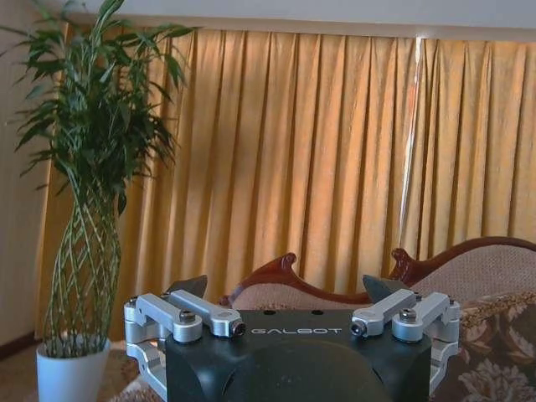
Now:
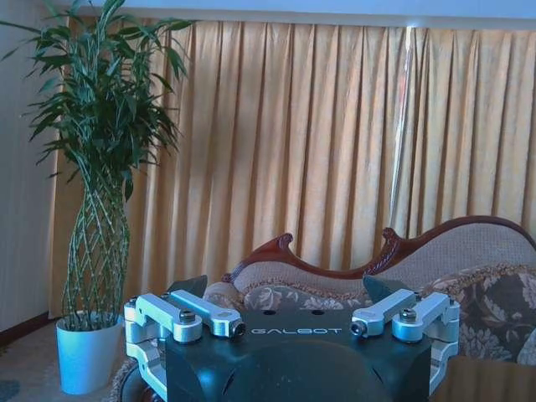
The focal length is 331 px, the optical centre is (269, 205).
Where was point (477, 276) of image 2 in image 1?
[501, 305]
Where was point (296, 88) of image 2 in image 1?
[300, 99]
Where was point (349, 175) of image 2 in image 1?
[356, 191]
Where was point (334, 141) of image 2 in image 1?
[340, 155]
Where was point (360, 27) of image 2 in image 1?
[368, 37]
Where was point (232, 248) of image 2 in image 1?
[231, 266]
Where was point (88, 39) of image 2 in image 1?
[82, 45]
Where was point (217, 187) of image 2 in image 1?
[216, 201]
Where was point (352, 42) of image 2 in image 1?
[359, 52]
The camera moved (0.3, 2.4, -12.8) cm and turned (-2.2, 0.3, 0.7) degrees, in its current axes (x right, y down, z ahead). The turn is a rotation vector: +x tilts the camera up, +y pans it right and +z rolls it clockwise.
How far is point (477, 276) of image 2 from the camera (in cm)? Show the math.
In image 1: (501, 305)
Lens distortion: small
Corrected for the turn = (501, 305) rotated by (2.2, -0.3, -0.7) degrees = (497, 288)
Disparity in x = 497 − 477 = 20 px
Pixels from centre = 497 − 269 = 228 px
Depth = (focal length × move right − pixels from centre × move ahead) / disparity = (331 × 0.3 − 228 × (-12.8)) / 20 = (99.3 − (-2918.4)) / 20 = 3017.7 / 20 = 150.9 cm
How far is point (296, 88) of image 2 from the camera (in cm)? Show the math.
In image 1: (300, 99)
Lens distortion: small
Corrected for the turn = (300, 99) rotated by (2.2, -0.3, -0.7) degrees = (297, 84)
Disparity in y = 84 − 88 = -4 px, too small to triangulate
Estimated depth ≈ 237.4 cm
